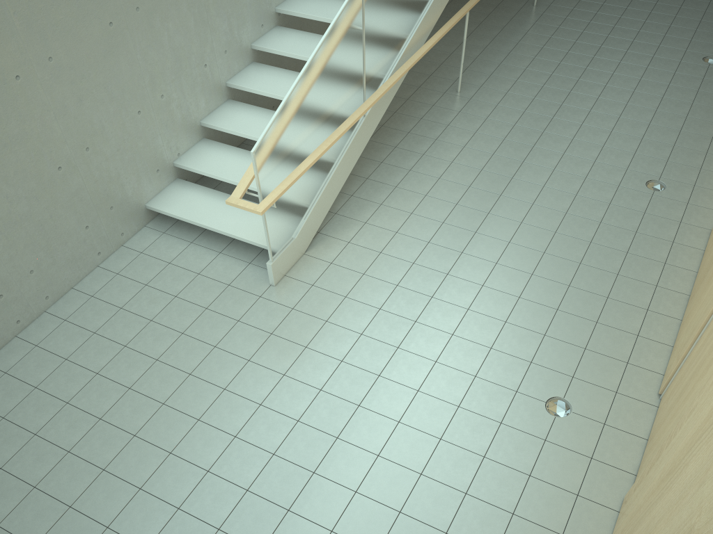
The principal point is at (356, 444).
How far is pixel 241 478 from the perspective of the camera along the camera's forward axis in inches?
157

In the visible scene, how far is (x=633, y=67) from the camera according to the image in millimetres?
7105

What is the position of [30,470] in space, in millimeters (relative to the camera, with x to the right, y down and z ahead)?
(-2236, 183, 4063)

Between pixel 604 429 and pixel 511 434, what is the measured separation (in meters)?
0.65

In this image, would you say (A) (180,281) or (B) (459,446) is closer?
(B) (459,446)

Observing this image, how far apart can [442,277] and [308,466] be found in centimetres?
218

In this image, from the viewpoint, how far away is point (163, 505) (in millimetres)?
3882

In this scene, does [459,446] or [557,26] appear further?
[557,26]

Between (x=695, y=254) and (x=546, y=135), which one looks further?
(x=546, y=135)

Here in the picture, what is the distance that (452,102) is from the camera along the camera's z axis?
6.75 meters

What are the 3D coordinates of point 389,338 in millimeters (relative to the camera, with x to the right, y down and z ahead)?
(262, -830, 4678)

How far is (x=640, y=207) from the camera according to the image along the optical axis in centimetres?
556

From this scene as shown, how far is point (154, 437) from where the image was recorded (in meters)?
4.20

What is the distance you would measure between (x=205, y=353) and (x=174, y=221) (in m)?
1.79

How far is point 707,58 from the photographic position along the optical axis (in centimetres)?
721

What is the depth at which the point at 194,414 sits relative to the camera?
4.30 meters

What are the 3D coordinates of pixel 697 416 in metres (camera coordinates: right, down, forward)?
(1.59, -0.13, 2.77)

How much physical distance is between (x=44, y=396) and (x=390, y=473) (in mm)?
2664

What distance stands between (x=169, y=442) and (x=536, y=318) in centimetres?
301

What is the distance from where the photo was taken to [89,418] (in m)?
4.31

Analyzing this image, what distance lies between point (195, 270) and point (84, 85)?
1540 millimetres

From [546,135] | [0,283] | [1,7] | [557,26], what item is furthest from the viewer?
[557,26]

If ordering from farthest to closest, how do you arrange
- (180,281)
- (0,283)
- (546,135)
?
(546,135)
(180,281)
(0,283)
